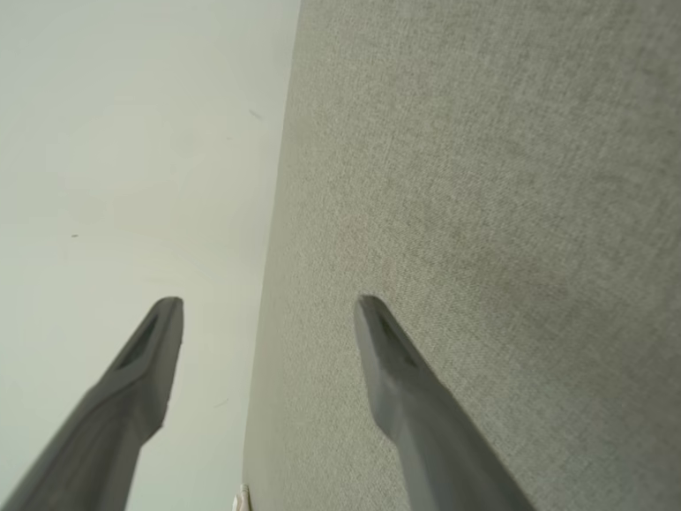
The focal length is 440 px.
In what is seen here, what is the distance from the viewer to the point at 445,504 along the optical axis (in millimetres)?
63

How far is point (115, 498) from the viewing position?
0.211 feet

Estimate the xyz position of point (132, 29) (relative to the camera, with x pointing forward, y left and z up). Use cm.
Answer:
(45.1, 22.8, 25.0)

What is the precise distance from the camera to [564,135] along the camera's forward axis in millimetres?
117

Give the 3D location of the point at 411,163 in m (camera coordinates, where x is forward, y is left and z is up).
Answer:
(0.174, -0.027, 0.036)

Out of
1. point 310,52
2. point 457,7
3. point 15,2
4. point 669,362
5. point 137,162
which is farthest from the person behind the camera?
point 137,162

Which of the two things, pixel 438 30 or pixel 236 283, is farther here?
pixel 236 283

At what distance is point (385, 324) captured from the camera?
9.8 cm

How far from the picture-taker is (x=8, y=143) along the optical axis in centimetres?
46.8

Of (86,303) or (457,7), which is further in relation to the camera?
(86,303)

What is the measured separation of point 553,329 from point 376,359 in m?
0.060

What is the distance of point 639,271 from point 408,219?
8.4 cm

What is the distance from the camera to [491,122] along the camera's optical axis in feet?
0.450

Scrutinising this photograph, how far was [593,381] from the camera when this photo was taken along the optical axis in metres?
0.115

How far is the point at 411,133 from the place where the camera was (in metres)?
0.173

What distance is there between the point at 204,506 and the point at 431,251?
3.601 feet

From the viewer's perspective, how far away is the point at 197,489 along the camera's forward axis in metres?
0.955

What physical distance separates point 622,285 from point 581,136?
1.45 inches

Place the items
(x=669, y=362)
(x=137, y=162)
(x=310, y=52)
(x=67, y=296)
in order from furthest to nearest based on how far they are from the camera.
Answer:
(x=67, y=296) > (x=137, y=162) > (x=310, y=52) > (x=669, y=362)

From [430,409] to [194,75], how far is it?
0.519m

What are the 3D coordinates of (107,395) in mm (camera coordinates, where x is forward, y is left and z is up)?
(71, 41, -25)

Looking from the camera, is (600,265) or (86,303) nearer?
(600,265)

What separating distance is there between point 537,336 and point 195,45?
0.491 metres
